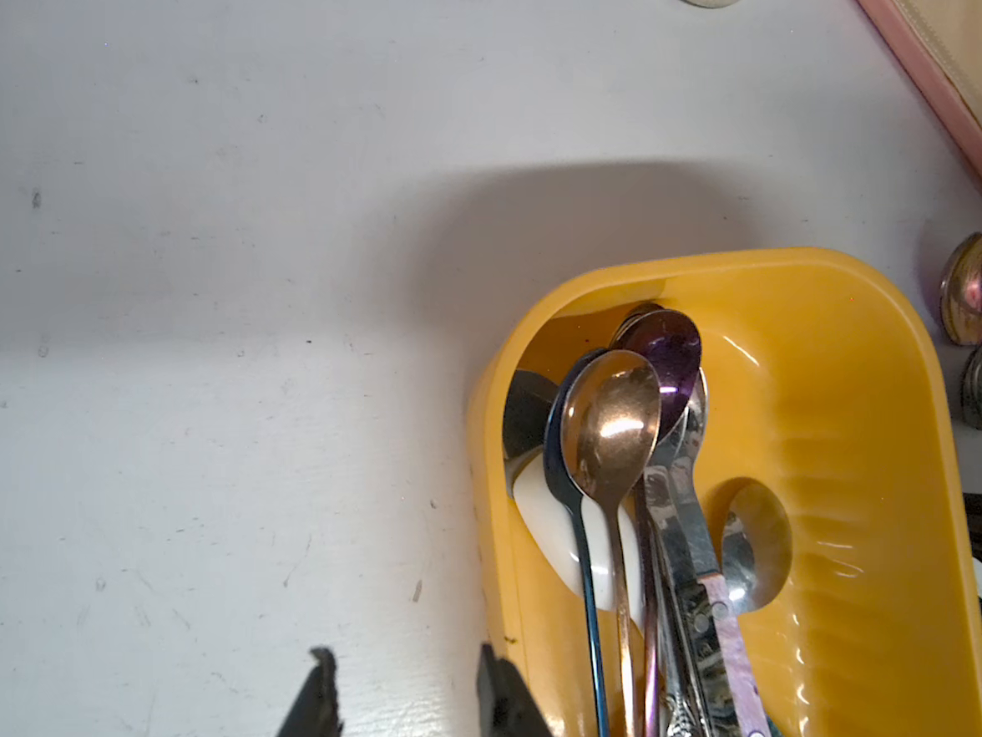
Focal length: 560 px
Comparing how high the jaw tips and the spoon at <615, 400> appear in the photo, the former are lower.
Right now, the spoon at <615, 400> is 13.4 cm from the gripper tips.
